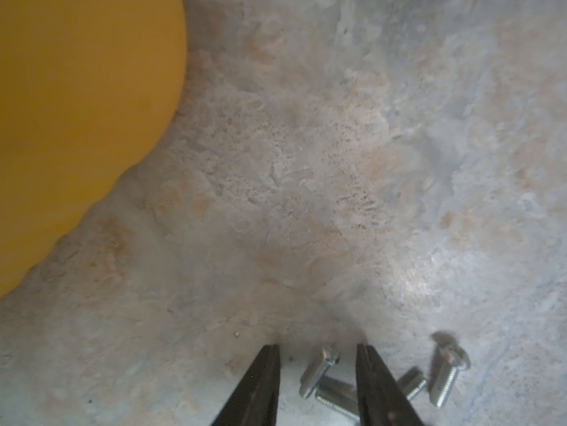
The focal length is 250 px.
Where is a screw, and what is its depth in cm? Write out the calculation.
Location: (455, 364)
Edge pixels: (444, 404), (457, 346)
Span in the image = √((457 - 444)² + (404 - 346)²) = 59 px
Real span ≈ 2.1 cm
Distance = focal length × real span / span in the image = 250 × 2.1 / 59 = 8.9 cm
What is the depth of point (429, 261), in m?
0.085
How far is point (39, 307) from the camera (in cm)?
9.0
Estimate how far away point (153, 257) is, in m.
0.086
